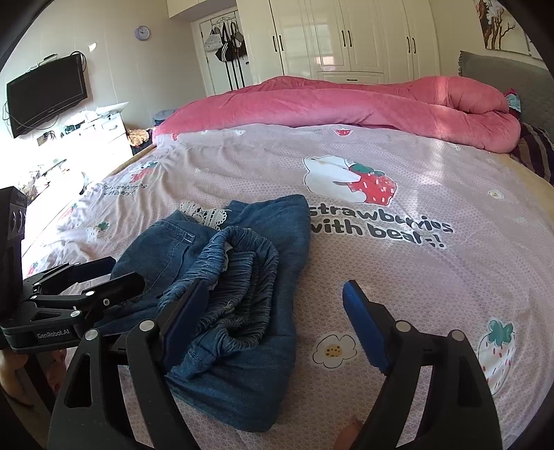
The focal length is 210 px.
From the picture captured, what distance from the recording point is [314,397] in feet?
0.35

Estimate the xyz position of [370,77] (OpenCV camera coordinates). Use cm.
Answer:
(110.6, -175.3, 181.3)

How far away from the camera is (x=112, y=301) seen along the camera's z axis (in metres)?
0.11

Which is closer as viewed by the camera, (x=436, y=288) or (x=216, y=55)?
(x=436, y=288)

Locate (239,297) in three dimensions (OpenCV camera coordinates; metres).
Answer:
(-0.024, 0.047, 0.137)

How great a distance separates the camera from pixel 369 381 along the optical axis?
0.10m

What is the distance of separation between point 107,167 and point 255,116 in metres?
1.32

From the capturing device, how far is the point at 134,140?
4.537 feet

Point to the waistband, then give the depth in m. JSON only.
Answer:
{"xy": [242, 277], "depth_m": 0.149}

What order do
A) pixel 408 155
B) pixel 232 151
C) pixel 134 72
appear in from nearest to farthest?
pixel 408 155 → pixel 232 151 → pixel 134 72

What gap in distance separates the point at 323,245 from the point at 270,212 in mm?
64

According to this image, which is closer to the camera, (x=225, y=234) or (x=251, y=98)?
(x=225, y=234)

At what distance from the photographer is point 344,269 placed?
0.611ft

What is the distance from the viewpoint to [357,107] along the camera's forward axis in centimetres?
48.3

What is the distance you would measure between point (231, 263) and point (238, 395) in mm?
95

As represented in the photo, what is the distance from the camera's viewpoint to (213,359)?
0.11 m

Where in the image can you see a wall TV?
(45, 93)

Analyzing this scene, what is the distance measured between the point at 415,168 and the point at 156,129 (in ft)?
3.31

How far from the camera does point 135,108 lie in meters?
1.63
